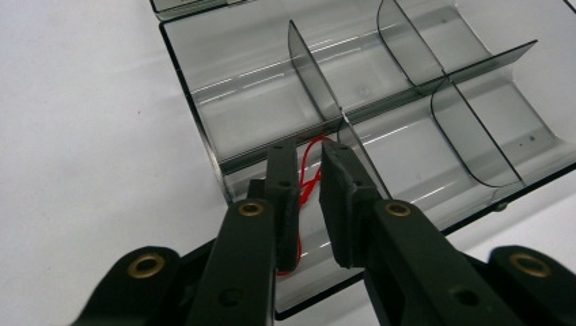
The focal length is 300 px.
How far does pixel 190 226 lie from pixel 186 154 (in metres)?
0.037

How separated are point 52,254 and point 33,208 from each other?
25 mm

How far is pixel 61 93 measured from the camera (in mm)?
158

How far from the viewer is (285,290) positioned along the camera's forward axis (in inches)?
5.22

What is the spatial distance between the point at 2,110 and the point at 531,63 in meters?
0.302

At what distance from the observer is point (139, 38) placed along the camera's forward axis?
0.173 m

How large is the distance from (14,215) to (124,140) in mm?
58

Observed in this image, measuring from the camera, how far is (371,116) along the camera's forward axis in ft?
0.527

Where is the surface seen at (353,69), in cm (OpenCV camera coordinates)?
(3.8, -5.5, 17.2)

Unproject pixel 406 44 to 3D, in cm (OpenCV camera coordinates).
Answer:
(6.6, -6.7, 16.4)

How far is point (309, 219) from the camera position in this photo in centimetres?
14.3

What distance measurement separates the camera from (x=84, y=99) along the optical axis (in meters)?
0.158

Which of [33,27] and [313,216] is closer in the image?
[313,216]

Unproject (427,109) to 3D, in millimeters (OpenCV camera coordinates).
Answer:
(78, -30, 165)

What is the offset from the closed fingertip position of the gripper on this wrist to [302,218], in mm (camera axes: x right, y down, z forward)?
(-3, 25, 31)

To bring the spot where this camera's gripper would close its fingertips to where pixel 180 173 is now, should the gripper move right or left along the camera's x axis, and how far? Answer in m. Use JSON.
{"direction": "left", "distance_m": 0.064}

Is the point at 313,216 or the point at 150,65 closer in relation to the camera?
the point at 313,216

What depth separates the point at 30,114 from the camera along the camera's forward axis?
0.153 metres

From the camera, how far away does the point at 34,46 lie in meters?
0.166

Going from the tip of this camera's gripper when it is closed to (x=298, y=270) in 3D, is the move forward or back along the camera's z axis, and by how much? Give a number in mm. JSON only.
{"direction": "forward", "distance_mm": 24}

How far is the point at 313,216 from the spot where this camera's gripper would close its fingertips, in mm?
40

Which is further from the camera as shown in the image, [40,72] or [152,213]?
[40,72]

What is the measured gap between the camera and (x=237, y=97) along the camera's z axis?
162 millimetres
